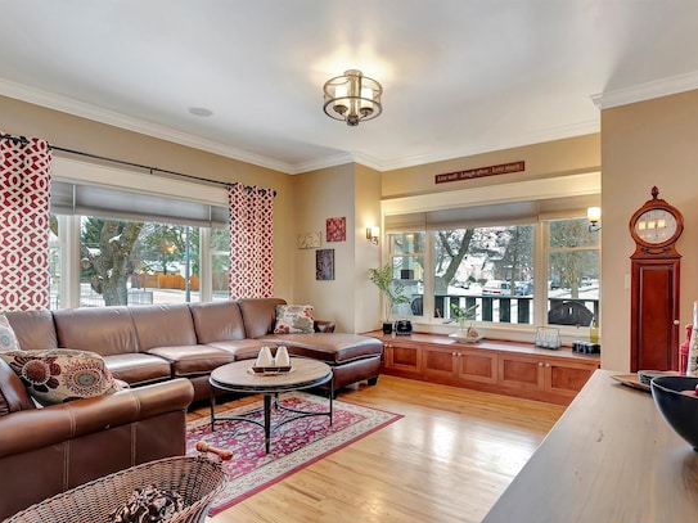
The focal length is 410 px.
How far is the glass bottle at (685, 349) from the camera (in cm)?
160.1
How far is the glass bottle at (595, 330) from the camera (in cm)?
413.7
